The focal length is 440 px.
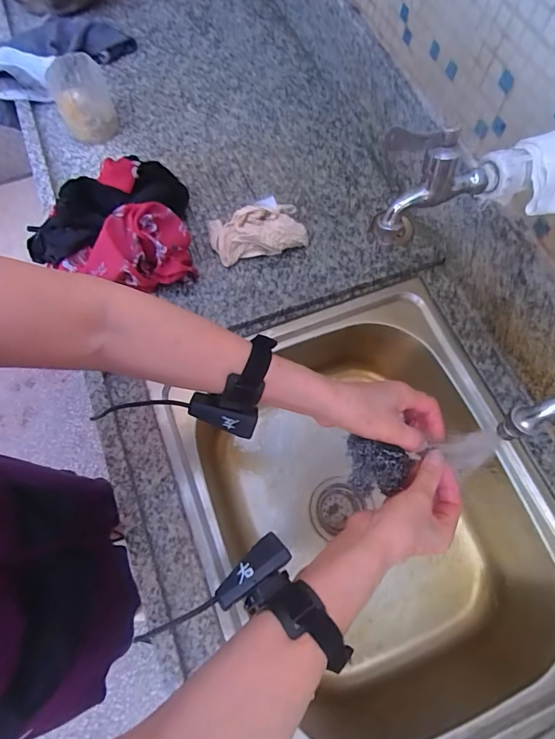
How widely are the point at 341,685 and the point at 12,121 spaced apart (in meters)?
1.163

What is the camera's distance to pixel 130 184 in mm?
647

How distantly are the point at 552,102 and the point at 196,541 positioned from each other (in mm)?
653

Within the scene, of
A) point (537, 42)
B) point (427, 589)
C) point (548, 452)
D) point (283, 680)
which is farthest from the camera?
point (427, 589)

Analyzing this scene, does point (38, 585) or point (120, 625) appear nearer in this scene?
point (38, 585)

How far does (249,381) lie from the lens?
39.7 centimetres

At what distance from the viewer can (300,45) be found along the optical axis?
36.20 inches

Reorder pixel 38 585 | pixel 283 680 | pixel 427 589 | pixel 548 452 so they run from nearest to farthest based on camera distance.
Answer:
pixel 283 680 → pixel 38 585 → pixel 548 452 → pixel 427 589

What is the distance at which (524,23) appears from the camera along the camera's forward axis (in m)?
0.466

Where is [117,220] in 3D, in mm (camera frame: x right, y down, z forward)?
(-233, -218, 618)

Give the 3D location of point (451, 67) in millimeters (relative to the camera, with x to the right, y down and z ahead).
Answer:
(236, -410, 586)

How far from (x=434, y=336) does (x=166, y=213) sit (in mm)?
450

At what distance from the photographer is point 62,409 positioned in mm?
1380

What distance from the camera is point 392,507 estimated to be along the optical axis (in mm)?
414

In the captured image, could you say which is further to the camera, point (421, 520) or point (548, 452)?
point (548, 452)

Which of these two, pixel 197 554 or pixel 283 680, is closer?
pixel 283 680

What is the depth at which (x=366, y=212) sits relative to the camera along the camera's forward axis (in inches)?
29.86

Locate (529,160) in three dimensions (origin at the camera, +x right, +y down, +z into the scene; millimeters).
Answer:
(219, -183, 383)

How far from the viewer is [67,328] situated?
1.083ft

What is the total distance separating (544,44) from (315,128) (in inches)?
17.75

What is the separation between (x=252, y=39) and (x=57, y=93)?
0.450m

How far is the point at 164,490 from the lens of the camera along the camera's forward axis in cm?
58.0

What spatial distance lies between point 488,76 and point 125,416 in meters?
0.643
